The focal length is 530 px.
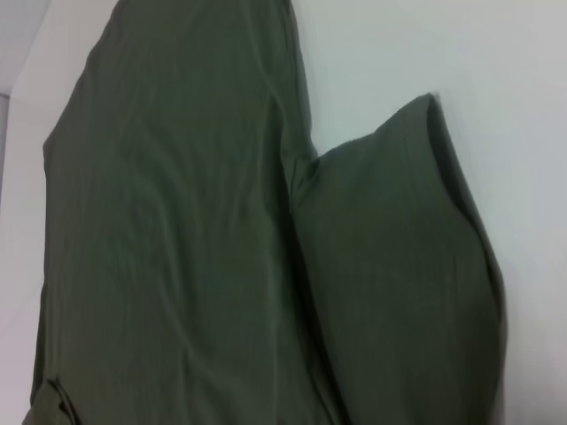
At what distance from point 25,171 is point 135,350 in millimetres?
613

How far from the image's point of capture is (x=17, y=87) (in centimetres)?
112.0

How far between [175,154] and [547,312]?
1.069 feet

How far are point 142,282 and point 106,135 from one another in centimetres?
22.4

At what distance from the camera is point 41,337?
2.113ft

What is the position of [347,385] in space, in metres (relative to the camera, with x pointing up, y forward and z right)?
(-0.079, 0.248, 0.027)

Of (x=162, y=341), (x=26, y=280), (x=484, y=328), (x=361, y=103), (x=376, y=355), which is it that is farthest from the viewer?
(x=26, y=280)

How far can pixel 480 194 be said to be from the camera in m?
0.217

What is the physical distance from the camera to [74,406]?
51.7cm

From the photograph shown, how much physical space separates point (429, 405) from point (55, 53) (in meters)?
0.878

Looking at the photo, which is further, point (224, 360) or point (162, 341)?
point (162, 341)

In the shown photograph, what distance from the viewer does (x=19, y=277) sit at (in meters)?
0.813

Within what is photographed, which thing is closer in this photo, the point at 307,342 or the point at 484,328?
the point at 484,328

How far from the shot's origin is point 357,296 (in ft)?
0.819

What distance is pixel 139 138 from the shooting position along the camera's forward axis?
518 mm

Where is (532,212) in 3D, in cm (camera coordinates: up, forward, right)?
(0.0, 19.7, 8.9)

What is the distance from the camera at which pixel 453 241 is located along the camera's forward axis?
222mm

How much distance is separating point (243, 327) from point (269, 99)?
5.57 inches

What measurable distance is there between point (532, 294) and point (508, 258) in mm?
16

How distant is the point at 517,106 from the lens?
21.0 cm

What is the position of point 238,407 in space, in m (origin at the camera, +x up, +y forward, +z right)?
(-0.109, 0.303, -0.028)

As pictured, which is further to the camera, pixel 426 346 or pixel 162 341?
pixel 162 341

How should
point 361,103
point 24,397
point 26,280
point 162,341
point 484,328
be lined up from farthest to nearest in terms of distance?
point 26,280
point 24,397
point 162,341
point 361,103
point 484,328
